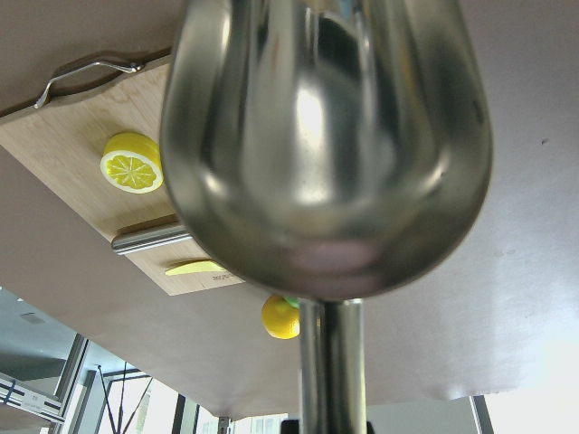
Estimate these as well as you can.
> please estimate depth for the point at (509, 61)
Estimated at 0.357 m.
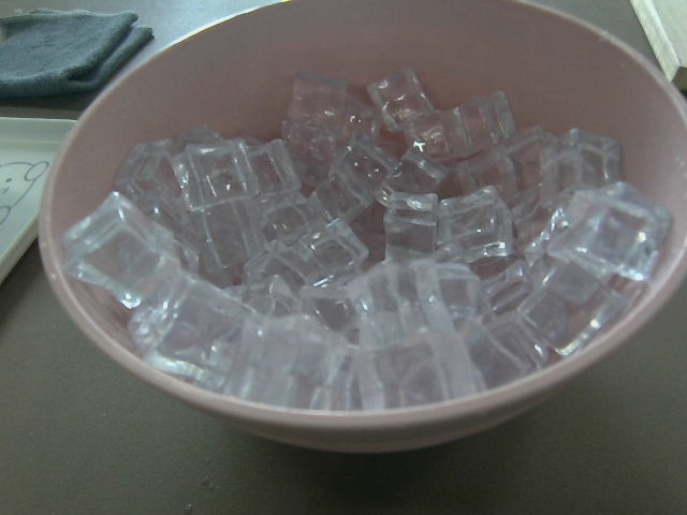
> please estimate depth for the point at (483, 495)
Estimated at 0.175 m.
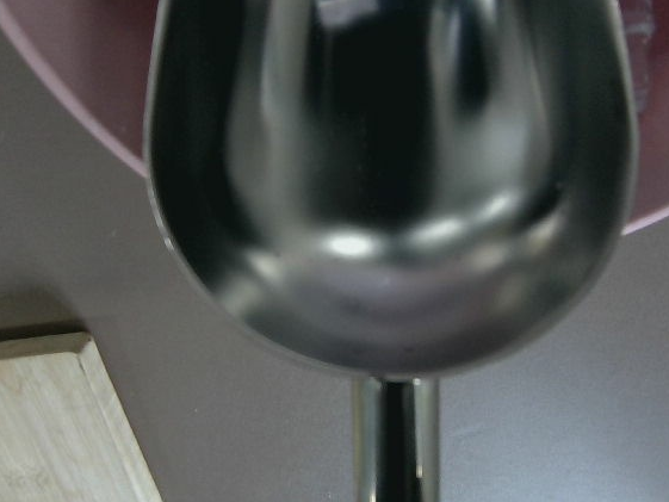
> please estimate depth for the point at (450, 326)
Estimated at 0.118 m.
